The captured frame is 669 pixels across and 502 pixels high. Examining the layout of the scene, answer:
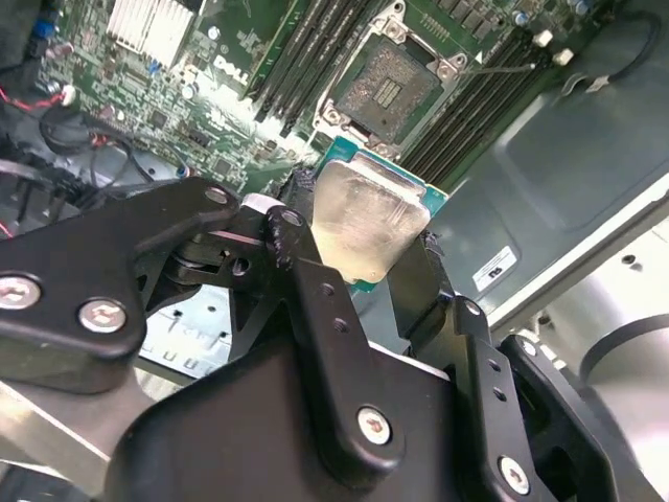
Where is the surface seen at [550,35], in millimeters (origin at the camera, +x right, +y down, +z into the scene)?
(138, -135, 259)

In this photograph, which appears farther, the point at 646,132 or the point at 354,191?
the point at 646,132

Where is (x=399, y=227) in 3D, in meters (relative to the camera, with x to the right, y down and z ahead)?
(0.024, -0.008, 0.147)

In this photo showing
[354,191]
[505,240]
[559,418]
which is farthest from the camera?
[505,240]

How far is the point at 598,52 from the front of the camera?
0.266 m

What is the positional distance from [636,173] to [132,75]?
319 millimetres

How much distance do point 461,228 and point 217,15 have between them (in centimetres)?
22.3

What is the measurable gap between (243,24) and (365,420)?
0.930ft

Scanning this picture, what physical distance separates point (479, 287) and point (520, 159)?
3.90 inches

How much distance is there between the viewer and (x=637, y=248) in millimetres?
368

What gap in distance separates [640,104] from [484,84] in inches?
3.97

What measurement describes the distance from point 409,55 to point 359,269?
19.2 centimetres

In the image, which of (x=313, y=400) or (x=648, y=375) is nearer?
(x=313, y=400)

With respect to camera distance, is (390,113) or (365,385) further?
(390,113)

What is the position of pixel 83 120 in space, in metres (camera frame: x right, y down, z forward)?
(-0.189, -0.098, 0.312)

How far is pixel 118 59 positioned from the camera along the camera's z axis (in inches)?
11.36

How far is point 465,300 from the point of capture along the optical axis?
0.123m

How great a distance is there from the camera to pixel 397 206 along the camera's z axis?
142 millimetres

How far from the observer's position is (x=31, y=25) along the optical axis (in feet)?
0.826

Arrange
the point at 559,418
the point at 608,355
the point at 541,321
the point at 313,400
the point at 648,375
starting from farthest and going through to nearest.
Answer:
1. the point at 541,321
2. the point at 608,355
3. the point at 648,375
4. the point at 559,418
5. the point at 313,400

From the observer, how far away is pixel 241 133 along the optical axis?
0.319 m

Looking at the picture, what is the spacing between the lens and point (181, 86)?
299 millimetres

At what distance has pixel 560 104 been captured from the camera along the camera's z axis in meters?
0.281
